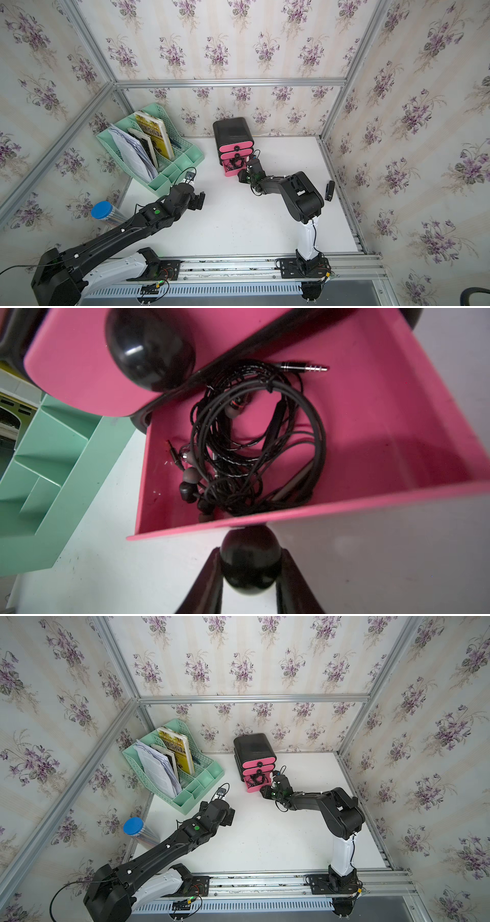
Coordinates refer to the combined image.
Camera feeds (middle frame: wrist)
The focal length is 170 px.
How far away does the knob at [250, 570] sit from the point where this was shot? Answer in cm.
7.7 cm or so.

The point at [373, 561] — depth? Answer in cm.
It's 8.7 cm away.

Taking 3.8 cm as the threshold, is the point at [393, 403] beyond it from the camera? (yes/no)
yes

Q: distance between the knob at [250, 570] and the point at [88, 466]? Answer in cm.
About 30.3 cm apart.

